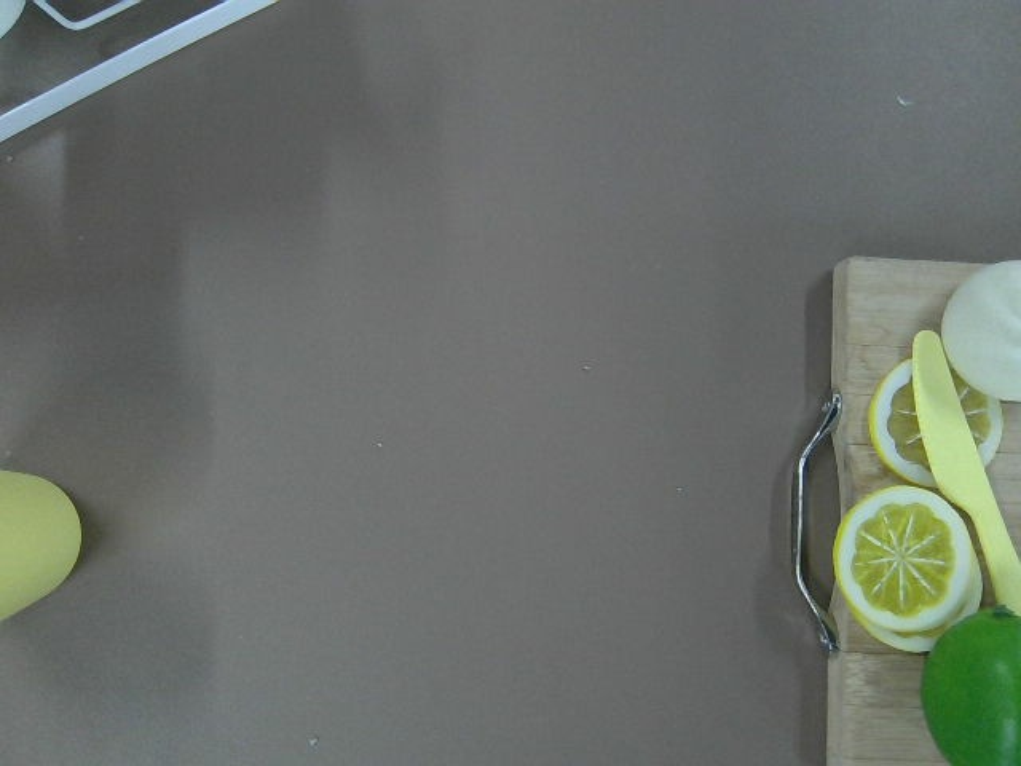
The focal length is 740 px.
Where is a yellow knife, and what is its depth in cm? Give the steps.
Location: (959, 449)
Edge pixels: (936, 485), (984, 468)
Apparent size = sqrt((984 - 936)^2 + (485 - 468)^2) = 51 px
Physical size ≈ 2.2 cm
Depth = focal length * physical size / apparent size = 740 * 2.2 / 51 = 31.9 cm
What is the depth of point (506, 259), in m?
0.344
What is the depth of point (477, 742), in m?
0.326
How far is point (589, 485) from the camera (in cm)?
33.6
